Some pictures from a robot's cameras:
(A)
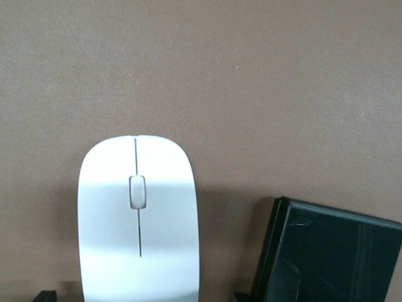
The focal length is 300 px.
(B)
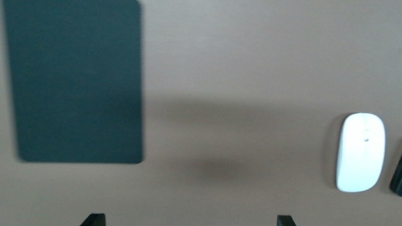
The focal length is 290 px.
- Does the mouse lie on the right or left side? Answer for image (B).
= right
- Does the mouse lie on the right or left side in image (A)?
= left
